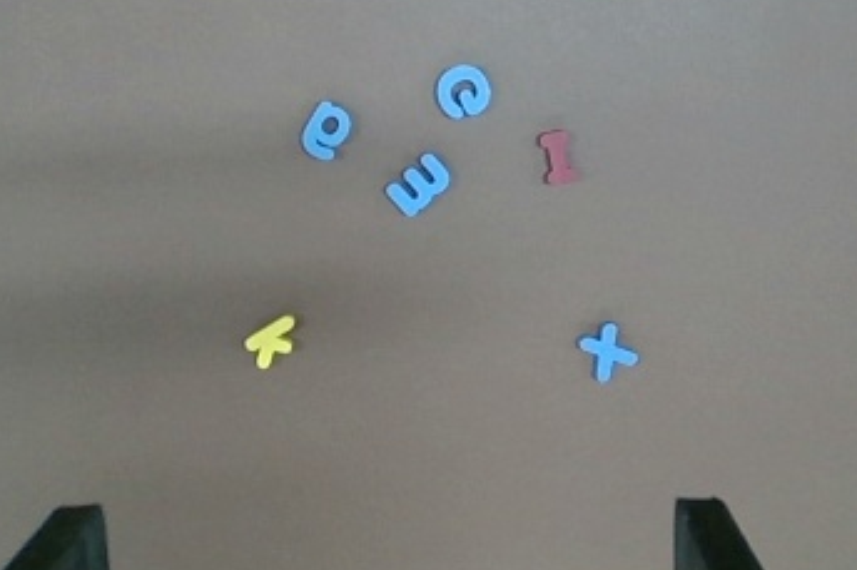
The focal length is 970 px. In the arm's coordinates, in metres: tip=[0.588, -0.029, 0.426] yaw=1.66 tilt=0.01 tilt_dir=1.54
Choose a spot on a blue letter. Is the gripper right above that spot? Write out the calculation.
Blue letter: pixel (414, 192)
Where the gripper would land: (423, 182)
Gap right in the image ≈ -0.006 m
Gap up in the image ≈ -0.007 m
Image right, in the arm's axes = (cos(yaw), sin(yaw)) = (cos(1.66), sin(1.66)) = (-0.089, 0.996)
Image up, in the arm's axes = (-sin(yaw), cos(yaw)) = (-0.996, -0.089)
Move = gap right × image right + gap up × image up = -0.006 × (-0.089, 0.996) + (-0.007) × (-0.996, -0.089) = (0.008, -0.005) m
Goal = tip + move = (0.588, -0.029) + (0.008, -0.005) = (0.596, -0.034) m
Length of the move = √(0.008² + (-0.005)²) = 0.009 m
Lined up (within 0.02 m)? 0.009 < 0.02, so yes
